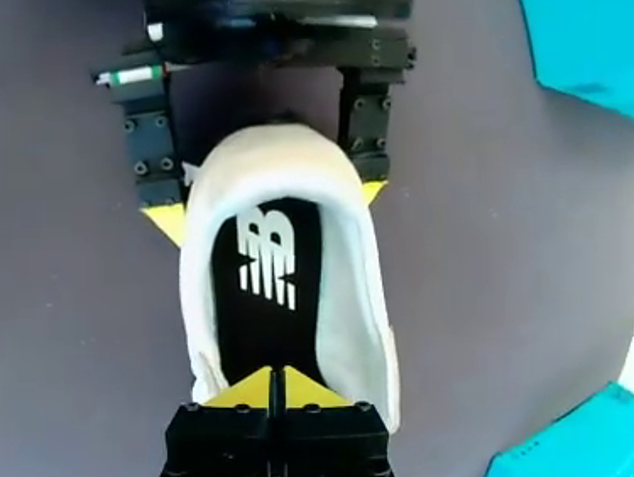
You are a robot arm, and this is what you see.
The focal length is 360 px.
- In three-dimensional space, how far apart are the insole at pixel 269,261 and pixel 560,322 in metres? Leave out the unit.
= 0.336
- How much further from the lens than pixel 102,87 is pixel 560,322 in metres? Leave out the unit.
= 0.144
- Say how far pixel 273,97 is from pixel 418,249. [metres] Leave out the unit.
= 0.144
